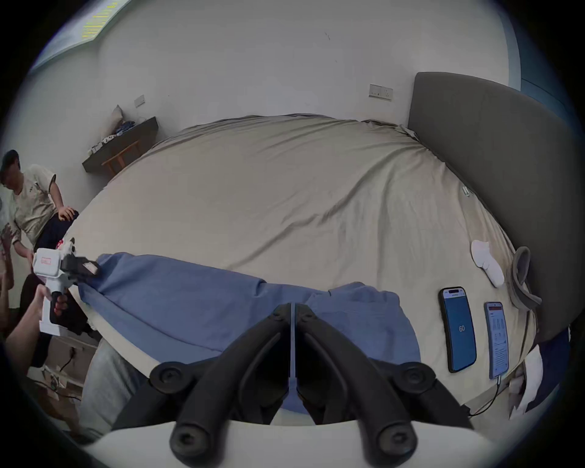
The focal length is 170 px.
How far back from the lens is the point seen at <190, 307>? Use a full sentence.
The point seen at <190, 307> is at a depth of 21.2 centimetres.
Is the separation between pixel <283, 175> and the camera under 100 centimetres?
Yes
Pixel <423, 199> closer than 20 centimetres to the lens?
No
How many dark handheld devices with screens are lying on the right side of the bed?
Two
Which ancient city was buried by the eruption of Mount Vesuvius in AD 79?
Pompeii was buried by the eruption of Mount Vesuvius in AD 79.
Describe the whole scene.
A bed with a wrinkled beige sheet and a grey headboard fills most of the view, with a blue piece of fabric spread across it in front of dark gripper fingers. Two handheld devices and a few small cloth items lie near the headboard. On the left, a person in a light top is sitting, and someone's hand holds a white and black device.
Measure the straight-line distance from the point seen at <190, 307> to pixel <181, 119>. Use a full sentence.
The straight-line distance between the point seen at <190, 307> and pixel <181, 119> is 173.0 centimetres.
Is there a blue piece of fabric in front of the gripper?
Yes, there is.
